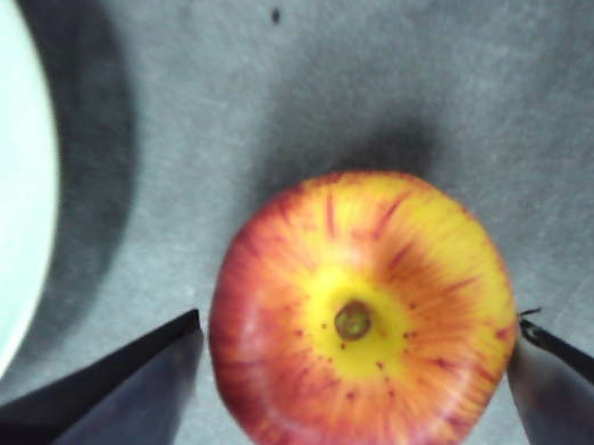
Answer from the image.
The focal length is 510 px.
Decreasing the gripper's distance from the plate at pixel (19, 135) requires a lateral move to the left.
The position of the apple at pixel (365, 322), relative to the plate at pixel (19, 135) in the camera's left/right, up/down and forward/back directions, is 3.9 inches right, 1.8 inches down and 1.7 inches back.
